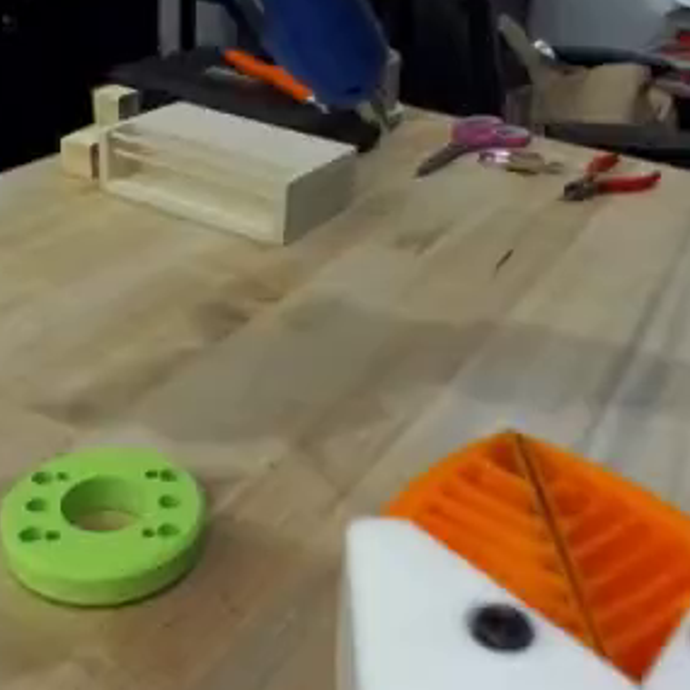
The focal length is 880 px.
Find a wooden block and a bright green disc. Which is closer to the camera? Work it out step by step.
Wooden block: at (240, 175), depth ≈ 67.8 cm
Bright green disc: at (105, 509), depth ≈ 40.9 cm
Depths: 40.9 < 67.8
Answer: bright green disc
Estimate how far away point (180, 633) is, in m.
0.358
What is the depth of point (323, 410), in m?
0.499
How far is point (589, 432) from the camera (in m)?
0.499
